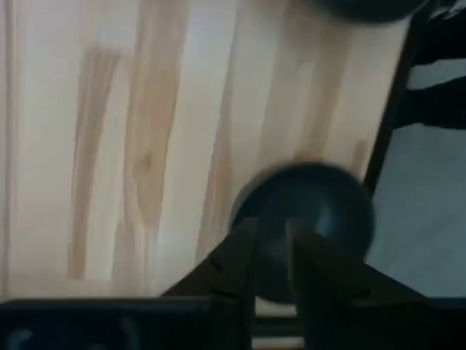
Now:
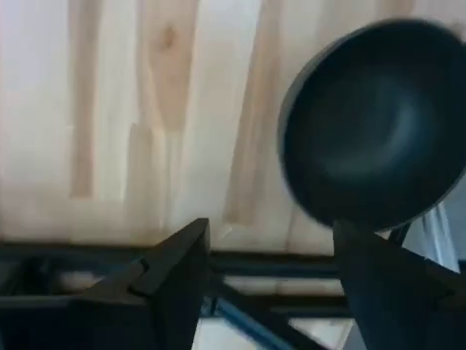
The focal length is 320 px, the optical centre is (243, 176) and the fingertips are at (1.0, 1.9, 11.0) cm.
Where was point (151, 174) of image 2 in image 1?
[132, 256]
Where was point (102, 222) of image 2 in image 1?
[92, 295]
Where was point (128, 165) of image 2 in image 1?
[114, 250]
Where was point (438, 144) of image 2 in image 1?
[348, 236]
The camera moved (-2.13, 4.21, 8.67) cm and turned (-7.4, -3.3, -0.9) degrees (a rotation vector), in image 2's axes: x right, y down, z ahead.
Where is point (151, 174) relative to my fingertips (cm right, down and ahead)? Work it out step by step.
Match in image 1: (132, 256)
Lens distortion: small
With the camera's turn undone = (132, 256) rotated by (7.4, 3.3, 0.9) degrees = (154, 211)
Shift in y = 211 − 174 = 37 px
Pixels from centre = 211 − 176 = 35 px
Depth = (focal length × move down − pixels from centre × move ahead) ÷ shift = (320 × 4.21 − 35 × 8.67) ÷ 37 = (1347.2 − 303.45) ÷ 37 = 1043.75 ÷ 37 = 28.2 cm
Right of the camera = (x − centre x) × depth ÷ focal length = (151 − 243) × 28.2 ÷ 320 = -8.1 cm
Down from the camera = (y − centre y) × depth ÷ focal length = (174 − 176) × 28.2 ÷ 320 = -0.2 cm
From the fingertips = (right, down, depth) − fingertips = (-8.1, -0.2, 28.2) − (1.0, 1.9, 11.0) = (-9.1, -2.1, 17.2) cm
Between the fingers? no
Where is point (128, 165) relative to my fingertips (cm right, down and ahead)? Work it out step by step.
Match in image 1: (114, 250)
Lens distortion: small
With the camera's turn undone = (114, 250) rotated by (7.4, 3.3, 0.9) degrees = (137, 205)
Shift in y = 205 − 165 = 40 px
Pixels from centre = 205 − 176 = 29 px
Depth = (focal length × move down − pixels from centre × move ahead) ÷ shift = (320 × 4.21 − 29 × 8.67) ÷ 40 = (1347.2 − 251.43) ÷ 40 = 1095.77 ÷ 40 = 27.4 cm
Right of the camera = (x − centre x) × depth ÷ focal length = (128 − 243) × 27.4 ÷ 320 = -9.8 cm
Down from the camera = (y − centre y) × depth ÷ focal length = (165 − 176) × 27.4 ÷ 320 = -0.9 cm
From the fingertips = (right, down, depth) − fingertips = (-9.8, -0.9, 27.4) − (1.0, 1.9, 11.0) = (-10.8, -2.8, 16.4) cm
Between the fingers? no
